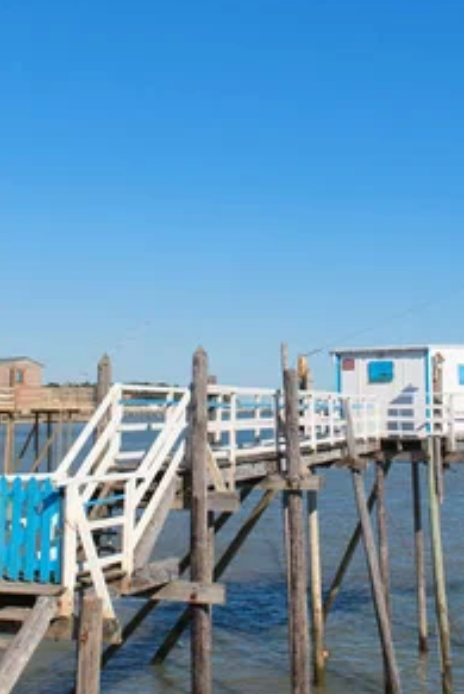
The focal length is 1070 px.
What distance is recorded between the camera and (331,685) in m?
19.1

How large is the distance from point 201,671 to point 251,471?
282cm

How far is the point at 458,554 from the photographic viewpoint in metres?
35.4

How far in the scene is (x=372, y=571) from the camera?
645 inches

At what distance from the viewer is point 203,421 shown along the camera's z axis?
1235cm

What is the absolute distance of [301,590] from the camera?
46.3ft

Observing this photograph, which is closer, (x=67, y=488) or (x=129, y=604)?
(x=67, y=488)

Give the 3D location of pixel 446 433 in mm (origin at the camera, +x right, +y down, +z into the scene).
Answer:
(3914, 1580, 19783)

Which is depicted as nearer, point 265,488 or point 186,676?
point 265,488

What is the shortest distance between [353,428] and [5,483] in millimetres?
7821

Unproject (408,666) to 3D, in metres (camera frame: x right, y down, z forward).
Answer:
(3.30, 5.95, 20.77)

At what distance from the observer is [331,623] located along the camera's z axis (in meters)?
23.8

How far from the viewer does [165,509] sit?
12273 mm

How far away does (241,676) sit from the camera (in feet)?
63.3

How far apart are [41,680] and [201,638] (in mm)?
6636

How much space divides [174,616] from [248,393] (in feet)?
32.4

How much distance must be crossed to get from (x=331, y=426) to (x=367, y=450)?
2.91 ft

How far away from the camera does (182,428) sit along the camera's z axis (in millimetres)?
12636

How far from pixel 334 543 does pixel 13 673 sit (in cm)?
2931

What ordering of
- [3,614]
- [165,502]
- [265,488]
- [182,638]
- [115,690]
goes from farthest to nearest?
[182,638] → [115,690] → [265,488] → [165,502] → [3,614]

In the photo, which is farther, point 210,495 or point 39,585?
point 210,495

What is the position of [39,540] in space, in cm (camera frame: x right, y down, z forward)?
(-189, 189, 1076)

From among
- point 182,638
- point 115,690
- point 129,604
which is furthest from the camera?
point 129,604
